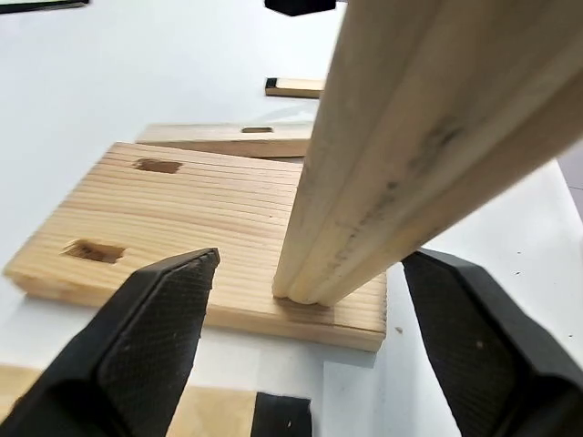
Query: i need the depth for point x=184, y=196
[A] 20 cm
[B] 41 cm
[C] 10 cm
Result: A
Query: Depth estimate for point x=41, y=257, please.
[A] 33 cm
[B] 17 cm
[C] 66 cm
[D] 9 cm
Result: B
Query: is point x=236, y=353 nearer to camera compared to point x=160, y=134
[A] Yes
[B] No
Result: A
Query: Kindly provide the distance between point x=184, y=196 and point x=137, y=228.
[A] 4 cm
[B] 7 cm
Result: A
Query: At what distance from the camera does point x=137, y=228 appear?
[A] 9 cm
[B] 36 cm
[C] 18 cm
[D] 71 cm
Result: C
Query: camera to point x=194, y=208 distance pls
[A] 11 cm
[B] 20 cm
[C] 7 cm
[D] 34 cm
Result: B
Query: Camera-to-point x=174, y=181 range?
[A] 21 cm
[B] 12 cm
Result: A
